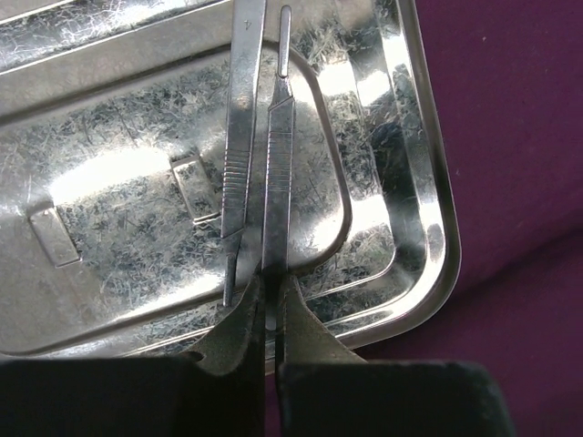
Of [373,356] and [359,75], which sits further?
[373,356]

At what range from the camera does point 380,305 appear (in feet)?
0.50

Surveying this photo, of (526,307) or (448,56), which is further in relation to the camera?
(526,307)

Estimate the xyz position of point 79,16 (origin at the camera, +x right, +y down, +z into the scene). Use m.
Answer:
(-0.074, -0.070, 0.120)

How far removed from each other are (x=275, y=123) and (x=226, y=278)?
65 mm

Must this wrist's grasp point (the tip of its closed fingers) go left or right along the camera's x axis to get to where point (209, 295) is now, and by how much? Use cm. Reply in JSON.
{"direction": "left", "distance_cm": 2.8}

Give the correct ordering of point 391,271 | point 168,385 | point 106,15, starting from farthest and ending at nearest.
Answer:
point 391,271 > point 106,15 > point 168,385

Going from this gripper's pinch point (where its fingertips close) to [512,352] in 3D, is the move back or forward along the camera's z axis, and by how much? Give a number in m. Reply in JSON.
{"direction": "forward", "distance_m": 0.019}

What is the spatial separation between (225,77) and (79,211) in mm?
76

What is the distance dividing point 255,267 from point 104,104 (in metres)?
0.08

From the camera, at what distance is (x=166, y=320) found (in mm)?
150

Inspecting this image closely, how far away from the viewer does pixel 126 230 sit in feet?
0.46

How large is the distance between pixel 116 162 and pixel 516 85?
0.16 meters

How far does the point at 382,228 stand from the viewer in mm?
147

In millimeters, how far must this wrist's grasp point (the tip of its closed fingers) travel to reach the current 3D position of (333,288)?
25

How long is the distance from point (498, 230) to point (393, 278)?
4.9 cm

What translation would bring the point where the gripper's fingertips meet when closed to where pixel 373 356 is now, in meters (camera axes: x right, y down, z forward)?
(0.043, 0.037, 0.013)

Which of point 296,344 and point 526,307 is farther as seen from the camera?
point 526,307

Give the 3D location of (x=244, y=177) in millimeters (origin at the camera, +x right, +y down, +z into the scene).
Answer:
(-20, -16, 134)

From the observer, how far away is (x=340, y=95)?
133mm

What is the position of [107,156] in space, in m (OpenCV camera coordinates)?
(-0.071, -0.025, 0.132)

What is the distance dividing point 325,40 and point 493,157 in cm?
8.1

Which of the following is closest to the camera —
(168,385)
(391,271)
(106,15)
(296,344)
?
(168,385)

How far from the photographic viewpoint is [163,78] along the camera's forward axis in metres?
0.13

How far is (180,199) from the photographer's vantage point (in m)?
0.14

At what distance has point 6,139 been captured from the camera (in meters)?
0.13

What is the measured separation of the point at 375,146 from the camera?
13.9 cm
